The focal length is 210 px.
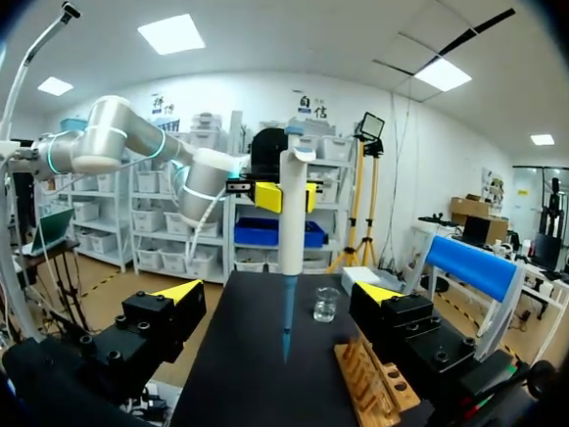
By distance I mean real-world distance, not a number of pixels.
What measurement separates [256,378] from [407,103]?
135.01 inches

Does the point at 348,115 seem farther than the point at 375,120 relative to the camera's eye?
Yes

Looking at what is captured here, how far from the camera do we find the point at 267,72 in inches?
87.76

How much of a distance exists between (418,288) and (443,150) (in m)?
2.196

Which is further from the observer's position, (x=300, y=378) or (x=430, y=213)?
(x=430, y=213)

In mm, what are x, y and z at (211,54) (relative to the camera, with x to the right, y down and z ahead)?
(-850, -1871, 1779)

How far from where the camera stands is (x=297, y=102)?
2.306 m

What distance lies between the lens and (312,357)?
14.39 inches

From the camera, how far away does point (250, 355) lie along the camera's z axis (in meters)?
0.360

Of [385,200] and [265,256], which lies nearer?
[265,256]

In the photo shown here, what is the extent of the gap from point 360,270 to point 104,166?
0.852m

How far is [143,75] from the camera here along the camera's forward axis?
1934 mm

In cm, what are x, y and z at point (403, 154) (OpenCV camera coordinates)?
(168.3, -82.6, 247.2)

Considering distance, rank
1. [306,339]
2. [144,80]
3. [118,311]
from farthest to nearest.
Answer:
[144,80] → [118,311] → [306,339]

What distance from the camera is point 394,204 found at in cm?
255.4

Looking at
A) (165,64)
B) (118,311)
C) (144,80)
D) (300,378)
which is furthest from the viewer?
(144,80)

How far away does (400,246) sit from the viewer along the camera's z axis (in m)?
2.642

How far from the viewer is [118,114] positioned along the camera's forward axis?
12.60 inches

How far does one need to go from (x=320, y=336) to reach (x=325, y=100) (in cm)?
260.0

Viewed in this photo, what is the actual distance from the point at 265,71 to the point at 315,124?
984 mm

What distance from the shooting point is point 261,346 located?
39.7cm

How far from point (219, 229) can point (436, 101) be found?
354.6 cm

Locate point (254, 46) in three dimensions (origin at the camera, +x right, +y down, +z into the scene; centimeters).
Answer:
(-31.9, -182.5, 169.6)
